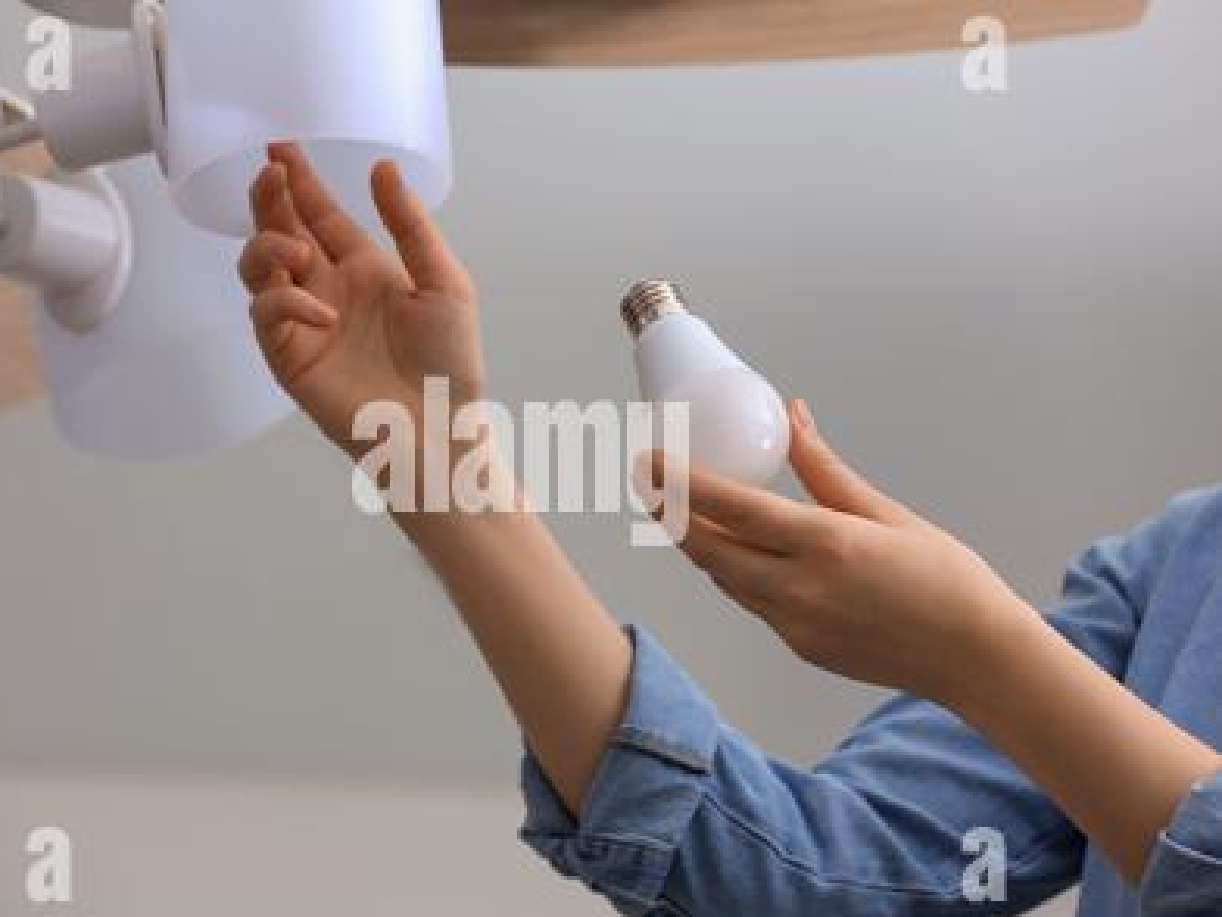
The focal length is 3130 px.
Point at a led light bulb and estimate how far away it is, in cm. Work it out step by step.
Location: (706, 388)
Edges: (634, 288), (774, 475)
Span in pixels = sqrt((774 - 634)^2 + (475 - 288)^2) = 234 px
Physical span: about 10.8 cm
Depth = focal length * physical span / span in pixels = 3130 * 10.8 / 234 = 144.5 cm
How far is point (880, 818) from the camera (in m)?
1.899
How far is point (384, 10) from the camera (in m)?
1.347
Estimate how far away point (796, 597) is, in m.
1.498
